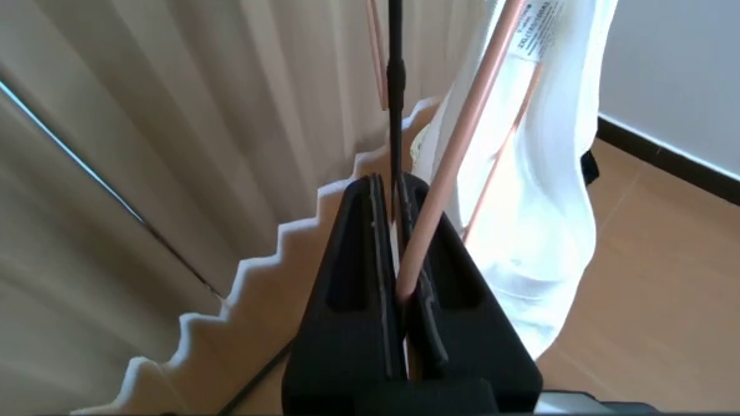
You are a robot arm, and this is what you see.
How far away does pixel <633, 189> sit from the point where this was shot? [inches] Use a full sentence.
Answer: The depth of pixel <633, 189> is 57.5 inches.
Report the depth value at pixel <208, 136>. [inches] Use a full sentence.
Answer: In this image, the depth of pixel <208, 136> is roughly 34.4 inches.
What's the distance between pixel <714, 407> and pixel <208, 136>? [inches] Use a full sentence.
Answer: Measured in 3D, the distance from pixel <714, 407> to pixel <208, 136> is 55.6 inches.
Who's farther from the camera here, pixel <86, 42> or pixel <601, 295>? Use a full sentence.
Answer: Comparing pixel <601, 295> and pixel <86, 42>, the more distant object is pixel <601, 295>.
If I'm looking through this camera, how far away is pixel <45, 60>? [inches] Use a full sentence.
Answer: Pixel <45, 60> lies at roughly 22.1 inches from the camera.
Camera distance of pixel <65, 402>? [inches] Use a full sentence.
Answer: The distance between the lens and pixel <65, 402> is 39.0 inches.
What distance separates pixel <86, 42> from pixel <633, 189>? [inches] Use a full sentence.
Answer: The 3D distance between pixel <86, 42> and pixel <633, 189> comes to 64.1 inches.
